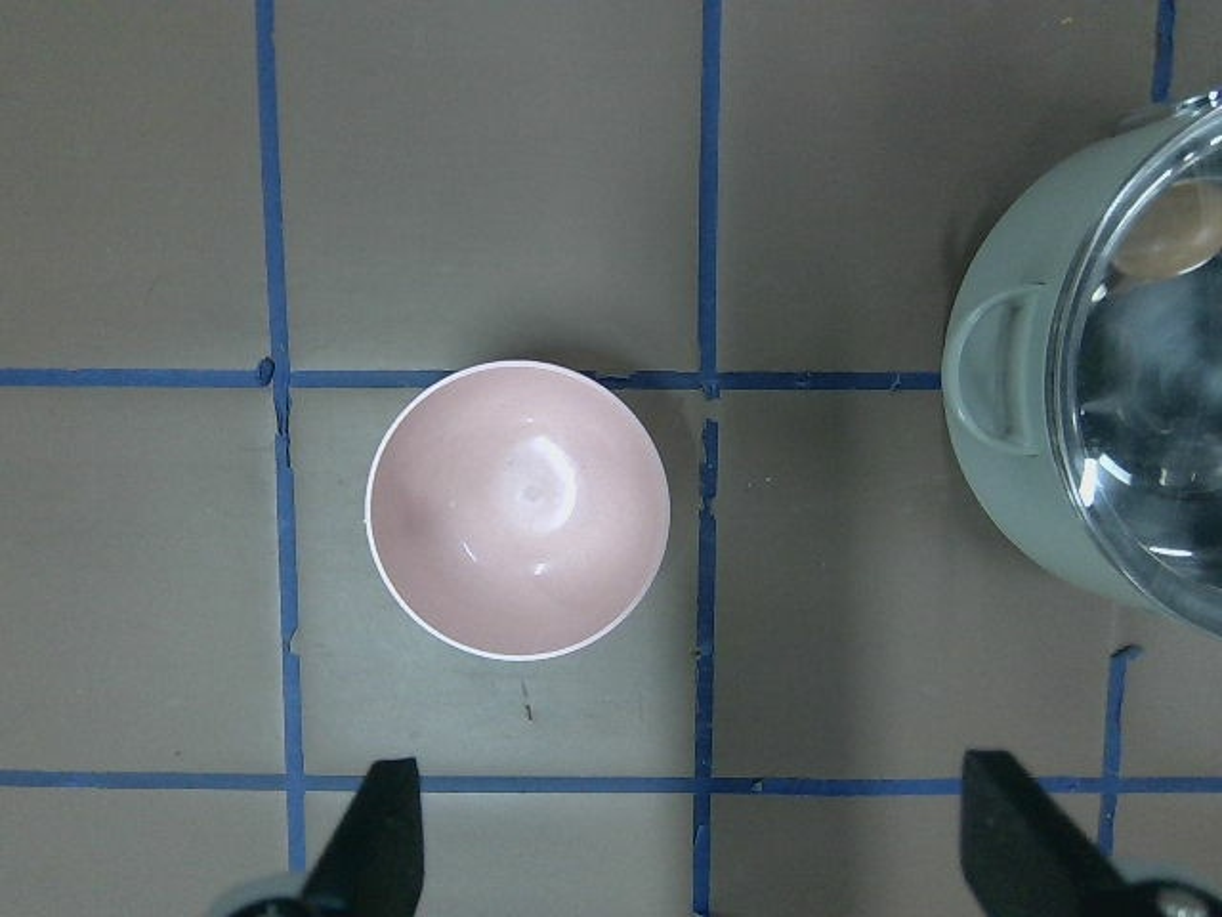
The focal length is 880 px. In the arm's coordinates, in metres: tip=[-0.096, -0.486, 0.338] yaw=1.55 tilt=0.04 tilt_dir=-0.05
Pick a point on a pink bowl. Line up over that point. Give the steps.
Pink bowl: at (520, 501)
Where the gripper would land: (640, 489)
Offset right in the picture ~ -0.066 m
Offset up in the picture ~ -0.010 m
Picture right, in the arm's axes = (cos(yaw), sin(yaw)) = (cos(1.55), sin(1.55)) = (0.021, 1.000)
Picture up, in the arm's axes = (-sin(yaw), cos(yaw)) = (-1.000, 0.021)
Move = offset right * picture right + offset up * picture up = -0.066 * (0.021, 1.000) + (-0.010) * (-1.000, 0.021) = (0.009, -0.066) m
Goal = tip + move = (-0.096, -0.486) + (0.009, -0.066) = (-0.087, -0.552) m
Length of the move = sqrt(0.009**2 + (-0.066)**2) = 0.067 m
Lined up to begin with (within 0.02 m)? 0.067 >= 0.02, so no
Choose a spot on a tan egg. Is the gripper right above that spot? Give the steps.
Tan egg: at (1173, 237)
Where the gripper would land: (640, 489)
Offset right in the picture ~ 0.248 m
Offset up in the picture ~ 0.123 m
Picture right, in the arm's axes = (cos(yaw), sin(yaw)) = (cos(1.55), sin(1.55)) = (0.021, 1.000)
Picture up, in the arm's axes = (-sin(yaw), cos(yaw)) = (-1.000, 0.021)
Move = offset right * picture right + offset up * picture up = 0.248 * (0.021, 1.000) + 0.123 * (-1.000, 0.021) = (-0.118, 0.251) m
Goal = tip + move = (-0.096, -0.486) + (-0.118, 0.251) = (-0.214, -0.235) m
Length of the move = sqrt((-0.118)**2 + 0.251**2) = 0.277 m
Lined up (within 0.02 m)? 0.277 >= 0.02, so no
